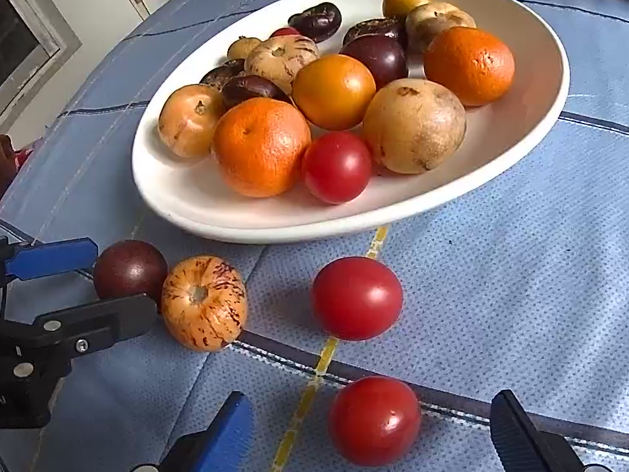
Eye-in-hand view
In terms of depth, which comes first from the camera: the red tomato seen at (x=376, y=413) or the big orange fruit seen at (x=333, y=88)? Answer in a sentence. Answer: Weighing the red tomato seen at (x=376, y=413) against the big orange fruit seen at (x=333, y=88) for camera distance, the nearer is the red tomato.
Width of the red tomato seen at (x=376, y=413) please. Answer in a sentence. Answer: To fit around the red tomato seen at (x=376, y=413), the fingers should spread 2.9 centimeters.
